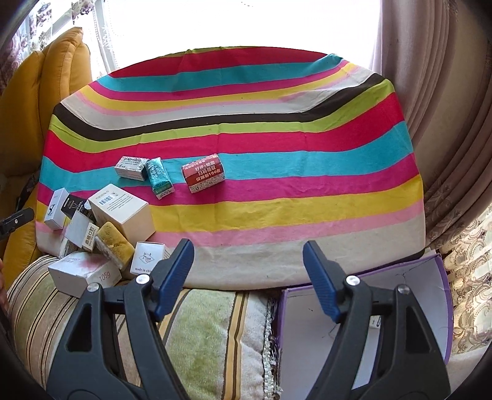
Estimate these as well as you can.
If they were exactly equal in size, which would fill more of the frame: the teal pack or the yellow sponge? The yellow sponge.
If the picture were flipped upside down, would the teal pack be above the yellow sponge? No.
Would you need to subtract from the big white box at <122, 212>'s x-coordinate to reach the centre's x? No.
